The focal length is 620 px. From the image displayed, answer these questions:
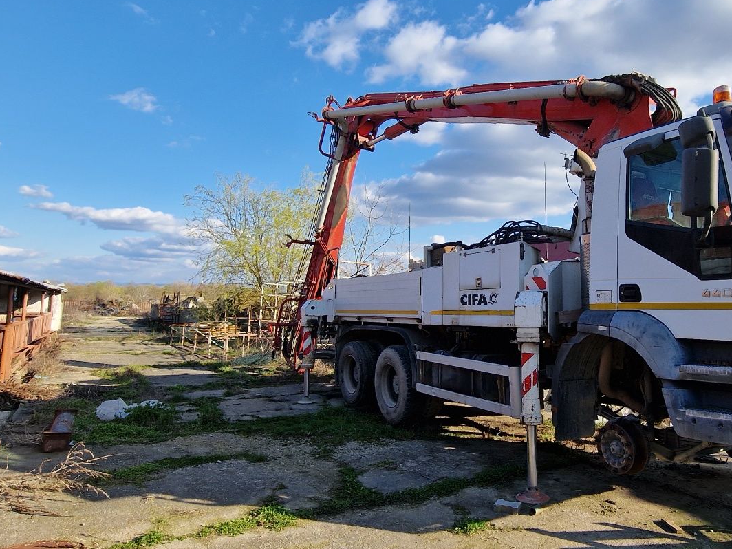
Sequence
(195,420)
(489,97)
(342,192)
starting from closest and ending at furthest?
(489,97) < (195,420) < (342,192)

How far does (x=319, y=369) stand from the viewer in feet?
48.2

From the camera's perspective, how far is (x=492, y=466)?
20.0ft

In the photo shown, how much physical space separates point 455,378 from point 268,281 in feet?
79.4

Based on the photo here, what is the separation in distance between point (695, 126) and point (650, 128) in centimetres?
99

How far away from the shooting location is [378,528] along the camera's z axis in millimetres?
4671

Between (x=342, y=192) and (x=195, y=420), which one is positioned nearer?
(x=195, y=420)

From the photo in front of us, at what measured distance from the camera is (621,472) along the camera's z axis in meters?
4.64

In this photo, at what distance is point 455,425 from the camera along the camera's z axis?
8242 mm

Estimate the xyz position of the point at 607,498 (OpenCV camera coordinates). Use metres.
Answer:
(2.05, 1.91, 5.03)

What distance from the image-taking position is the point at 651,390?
184 inches

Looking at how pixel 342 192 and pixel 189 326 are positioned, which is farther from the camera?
pixel 189 326

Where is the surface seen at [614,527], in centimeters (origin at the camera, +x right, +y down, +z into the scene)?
(185, 189, 441)

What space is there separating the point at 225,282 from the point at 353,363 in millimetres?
22221

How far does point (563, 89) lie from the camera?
640 cm

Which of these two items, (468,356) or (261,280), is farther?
(261,280)

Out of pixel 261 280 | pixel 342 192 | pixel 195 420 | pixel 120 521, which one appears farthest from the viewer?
pixel 261 280

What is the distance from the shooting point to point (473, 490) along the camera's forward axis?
17.8ft

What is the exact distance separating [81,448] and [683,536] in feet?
19.4

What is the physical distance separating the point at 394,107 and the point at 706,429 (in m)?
7.09

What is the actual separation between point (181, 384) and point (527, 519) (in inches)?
393

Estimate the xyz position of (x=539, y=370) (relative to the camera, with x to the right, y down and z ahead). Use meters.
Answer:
(1.65, 0.91, 5.69)

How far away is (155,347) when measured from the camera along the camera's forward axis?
25.3 meters
